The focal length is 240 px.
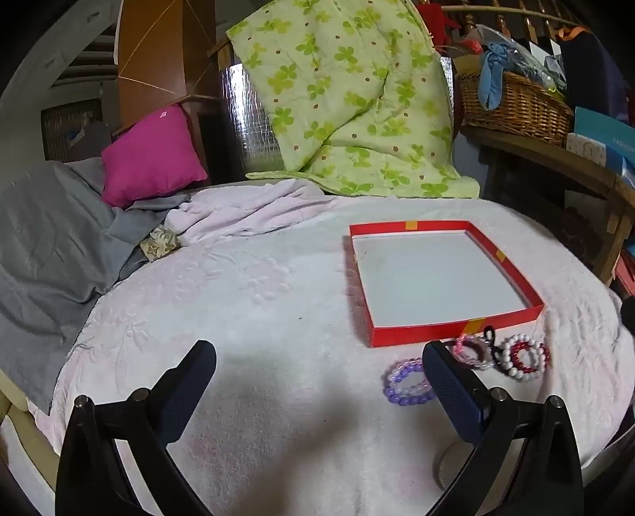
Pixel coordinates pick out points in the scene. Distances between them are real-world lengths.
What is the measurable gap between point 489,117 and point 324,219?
2.238 feet

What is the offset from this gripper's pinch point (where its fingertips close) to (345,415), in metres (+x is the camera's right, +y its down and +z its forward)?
(0.027, 0.102, 0.073)

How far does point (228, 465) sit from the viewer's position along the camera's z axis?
0.532ft

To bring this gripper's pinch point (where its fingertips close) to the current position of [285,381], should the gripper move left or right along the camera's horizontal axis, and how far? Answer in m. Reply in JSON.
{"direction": "left", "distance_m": 0.034}

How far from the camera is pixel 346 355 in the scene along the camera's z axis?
0.264 meters

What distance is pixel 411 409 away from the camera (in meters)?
0.197

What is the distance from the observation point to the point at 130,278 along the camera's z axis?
1.553 feet

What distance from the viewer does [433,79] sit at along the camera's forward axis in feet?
2.243

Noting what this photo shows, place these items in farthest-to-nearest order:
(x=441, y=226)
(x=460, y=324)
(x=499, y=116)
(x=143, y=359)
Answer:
1. (x=499, y=116)
2. (x=441, y=226)
3. (x=143, y=359)
4. (x=460, y=324)

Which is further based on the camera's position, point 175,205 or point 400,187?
point 400,187

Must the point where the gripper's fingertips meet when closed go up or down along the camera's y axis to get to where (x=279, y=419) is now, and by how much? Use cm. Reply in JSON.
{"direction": "down", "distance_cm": 10.8}

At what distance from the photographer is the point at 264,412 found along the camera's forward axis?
0.696 ft

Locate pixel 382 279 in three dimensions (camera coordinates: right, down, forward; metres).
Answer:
(0.097, 0.010, 0.357)

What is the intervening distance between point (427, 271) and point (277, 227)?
387 millimetres

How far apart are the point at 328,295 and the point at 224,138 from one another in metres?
0.975

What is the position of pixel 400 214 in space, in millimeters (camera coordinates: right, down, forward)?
(208, -145, 572)

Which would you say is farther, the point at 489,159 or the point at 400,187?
the point at 489,159

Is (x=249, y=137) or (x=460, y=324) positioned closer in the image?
(x=460, y=324)

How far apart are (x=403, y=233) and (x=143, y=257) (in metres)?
0.643

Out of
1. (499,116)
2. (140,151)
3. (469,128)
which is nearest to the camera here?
(499,116)

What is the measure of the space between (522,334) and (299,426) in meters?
0.282

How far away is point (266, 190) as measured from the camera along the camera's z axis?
626 millimetres

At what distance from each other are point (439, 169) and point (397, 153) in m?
0.194

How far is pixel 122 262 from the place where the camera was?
1.576 feet

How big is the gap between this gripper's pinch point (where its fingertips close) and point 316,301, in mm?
216

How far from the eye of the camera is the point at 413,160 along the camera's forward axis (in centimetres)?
78.9

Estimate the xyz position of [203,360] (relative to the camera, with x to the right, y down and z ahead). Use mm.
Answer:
(-49, 38, 92)
